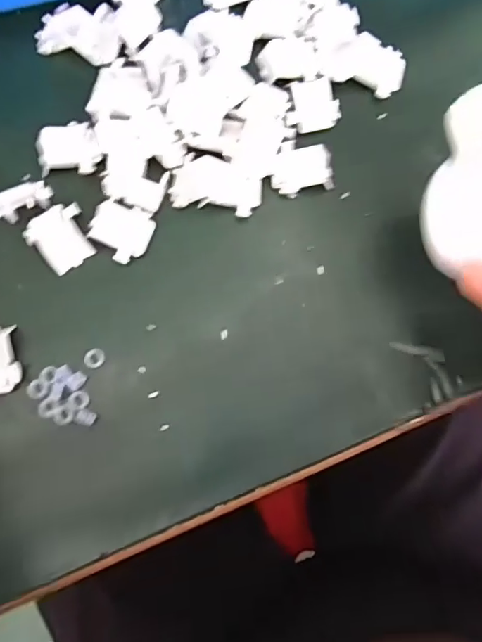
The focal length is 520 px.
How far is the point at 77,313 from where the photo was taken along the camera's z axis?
11.14 inches

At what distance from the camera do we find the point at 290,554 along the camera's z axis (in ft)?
1.714

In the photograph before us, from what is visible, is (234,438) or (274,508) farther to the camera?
(274,508)

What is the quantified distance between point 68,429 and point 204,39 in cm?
22.9

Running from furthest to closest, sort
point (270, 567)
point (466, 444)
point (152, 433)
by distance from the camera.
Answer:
1. point (270, 567)
2. point (466, 444)
3. point (152, 433)

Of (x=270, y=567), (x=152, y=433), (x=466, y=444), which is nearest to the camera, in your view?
(x=152, y=433)

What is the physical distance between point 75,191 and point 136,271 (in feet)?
0.184

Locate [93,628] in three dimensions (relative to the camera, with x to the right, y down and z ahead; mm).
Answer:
(-103, 212, 399)

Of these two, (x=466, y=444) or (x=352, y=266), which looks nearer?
(x=352, y=266)

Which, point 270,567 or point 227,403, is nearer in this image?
point 227,403

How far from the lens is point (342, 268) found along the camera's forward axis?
29.1 cm

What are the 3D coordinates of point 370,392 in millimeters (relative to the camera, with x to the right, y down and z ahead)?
(69, 35, 281)

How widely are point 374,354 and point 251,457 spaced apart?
3.36 inches

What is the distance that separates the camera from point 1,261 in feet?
0.937

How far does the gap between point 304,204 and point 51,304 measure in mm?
149

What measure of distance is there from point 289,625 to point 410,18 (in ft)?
1.669

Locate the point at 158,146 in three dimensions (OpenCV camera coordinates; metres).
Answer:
(-0.046, -0.100, 0.287)

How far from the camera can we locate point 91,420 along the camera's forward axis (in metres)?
0.274

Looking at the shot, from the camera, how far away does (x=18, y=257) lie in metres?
0.286

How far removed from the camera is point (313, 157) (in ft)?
0.947

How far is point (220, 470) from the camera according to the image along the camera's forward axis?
0.275 m

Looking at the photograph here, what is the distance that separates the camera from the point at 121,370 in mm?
281

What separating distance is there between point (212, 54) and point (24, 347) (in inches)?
7.53
